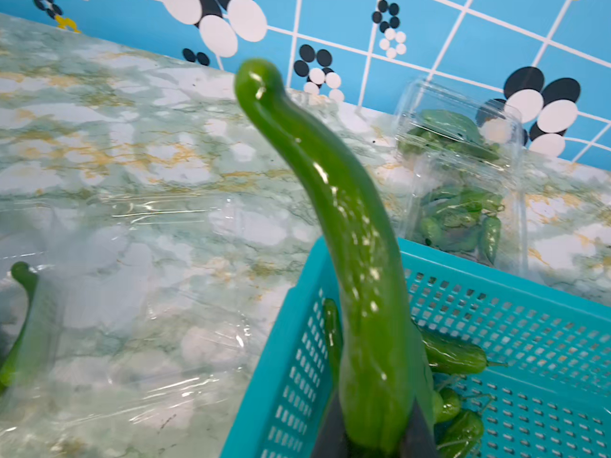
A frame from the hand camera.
What is the depth value of the surface at (286, 33)? In inches, please. Format: JSON
=> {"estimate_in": 18.7}
Judge whether the surface at (281, 109) lies more than 5 inches away from the camera. Format: JSON
=> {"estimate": false}
How much extra distance from the camera does the surface at (460, 94) have compared with the surface at (438, 179)? In inches, please. Format: JSON
=> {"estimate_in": 3.4}
Give the depth of the surface at (329, 149) relative to the camera. In inches, please. Format: JSON
=> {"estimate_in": 2.8}
From where this photo was taken, how far away is the surface at (44, 301)? In inches, please. Format: JSON
=> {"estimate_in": 12.9}
depth of the surface at (432, 30)
In inches, please. Format: JSON
=> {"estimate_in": 16.4}
